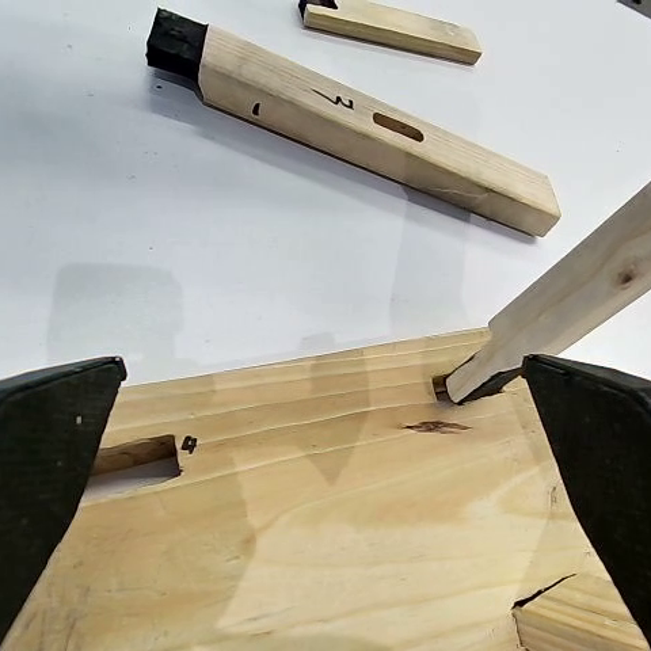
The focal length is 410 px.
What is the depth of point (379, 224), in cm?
23.3
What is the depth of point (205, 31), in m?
0.218
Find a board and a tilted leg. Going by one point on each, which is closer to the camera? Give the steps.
Board: pixel (313, 530), depth ≈ 13.9 cm
Tilted leg: pixel (625, 251), depth ≈ 11.2 cm
Comparison: 11.2 < 13.9
Closer to the camera: tilted leg
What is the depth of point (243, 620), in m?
0.124
